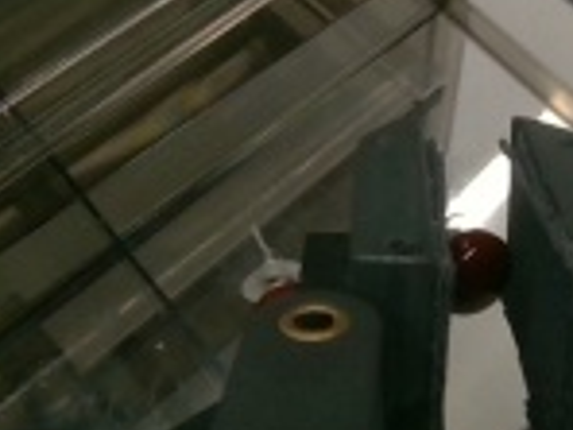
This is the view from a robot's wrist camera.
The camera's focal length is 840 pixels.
**Question:** Pixel x=466, y=25 — depth? [inches]
**Answer:** 6 inches

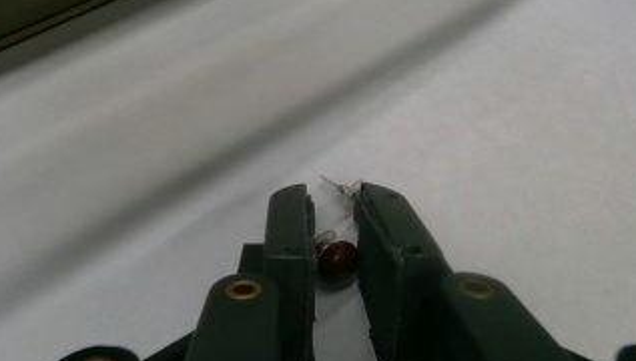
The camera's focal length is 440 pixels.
**Question:** The small dark red bulb at pixel x=338, y=257 — depth? [inches]
**Answer:** 4 inches

